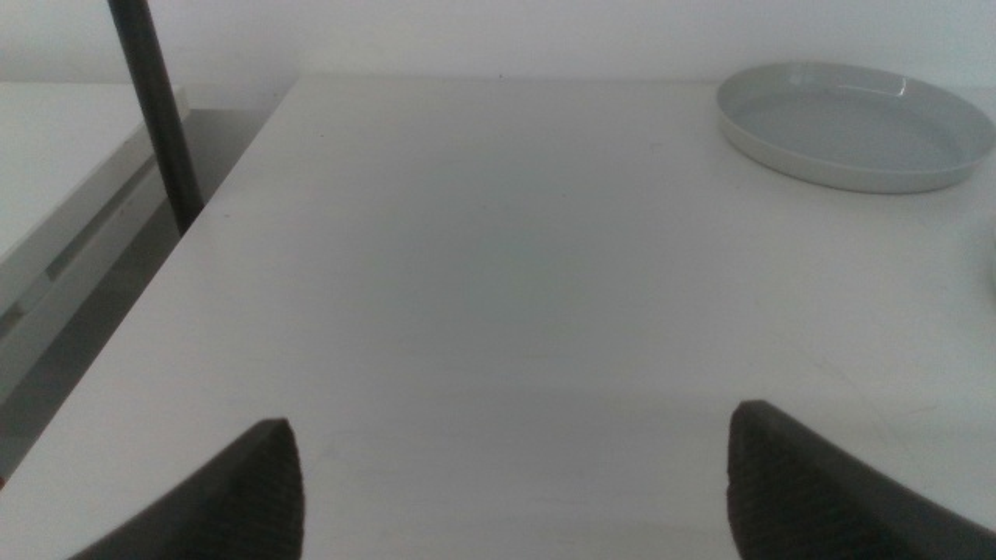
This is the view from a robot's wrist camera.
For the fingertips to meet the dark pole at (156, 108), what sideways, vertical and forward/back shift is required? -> Left by 192 mm / up by 14 mm / forward by 303 mm
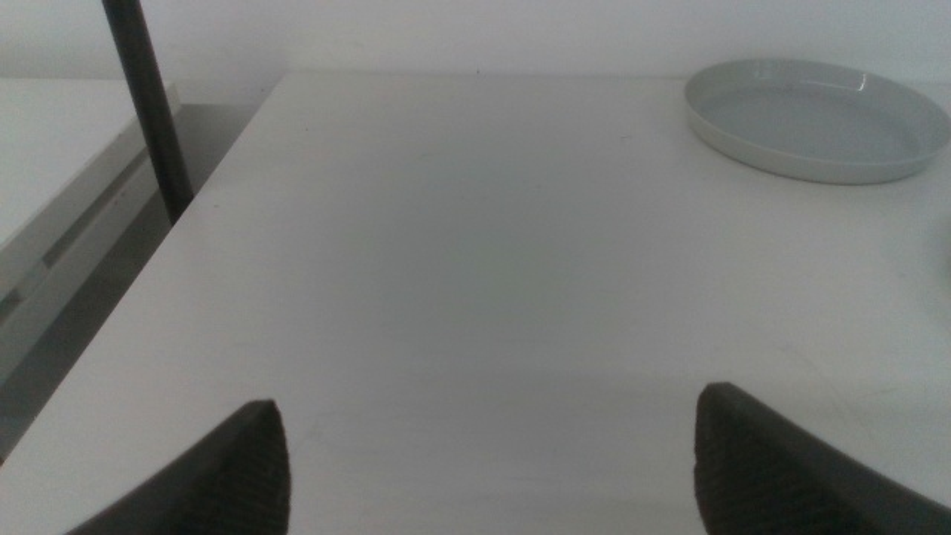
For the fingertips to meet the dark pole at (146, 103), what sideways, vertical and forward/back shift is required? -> Left by 193 mm / up by 15 mm / forward by 302 mm
